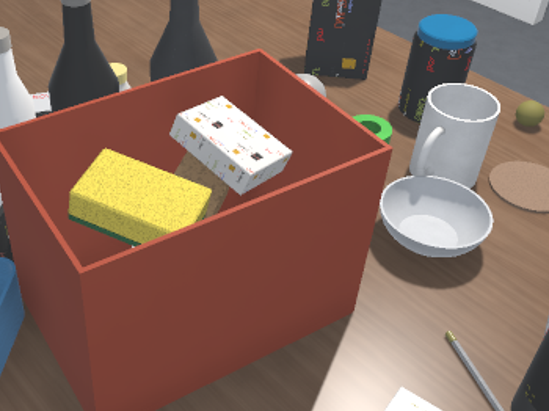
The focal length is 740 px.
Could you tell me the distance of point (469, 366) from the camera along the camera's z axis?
2.534 feet

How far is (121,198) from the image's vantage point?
636 millimetres

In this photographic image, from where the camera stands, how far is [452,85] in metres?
0.969

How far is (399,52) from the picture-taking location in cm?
123.9

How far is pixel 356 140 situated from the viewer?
70.1 cm

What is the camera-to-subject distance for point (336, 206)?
0.673 m

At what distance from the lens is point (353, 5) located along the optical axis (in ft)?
3.567

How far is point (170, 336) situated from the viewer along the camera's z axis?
641 mm

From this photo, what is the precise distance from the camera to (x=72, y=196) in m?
0.628
